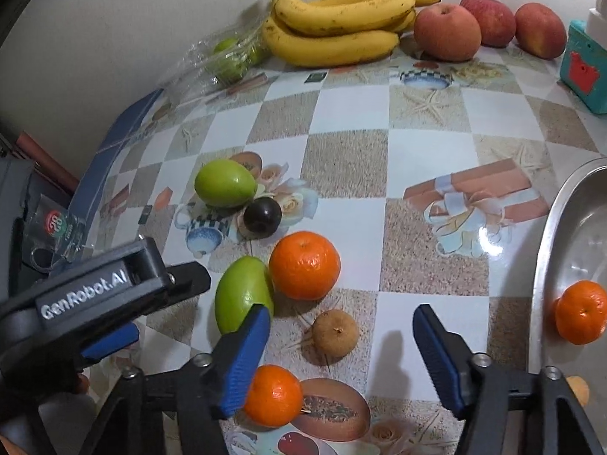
Which one is closer up, the small brown fruit or the dark plum? -> That would be the small brown fruit.
Give me the width of the small brown fruit, please. -> The small brown fruit: about 2.6 cm.
Next, the distance between the small brown fruit at (335, 335) and the dark plum at (262, 217). -> My estimate is 9.0 cm.
